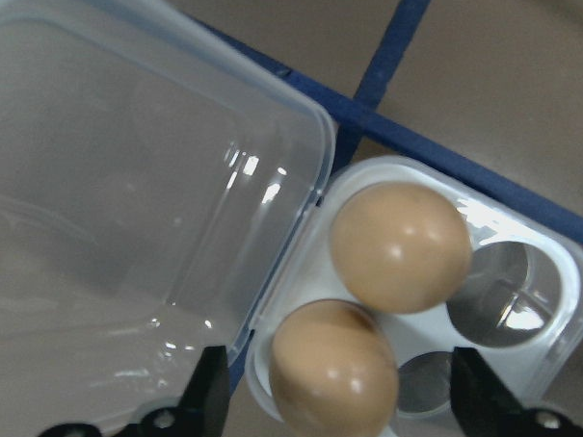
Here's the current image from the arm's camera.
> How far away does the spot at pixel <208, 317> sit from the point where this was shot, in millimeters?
184 mm.
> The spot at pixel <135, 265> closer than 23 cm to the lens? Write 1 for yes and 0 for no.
1
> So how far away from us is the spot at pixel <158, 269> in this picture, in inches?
7.1 in.
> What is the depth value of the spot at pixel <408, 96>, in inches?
6.6 in.
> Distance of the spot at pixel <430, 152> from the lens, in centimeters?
17.3 cm.
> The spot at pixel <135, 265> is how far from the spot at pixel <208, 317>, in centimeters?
3.6 cm.
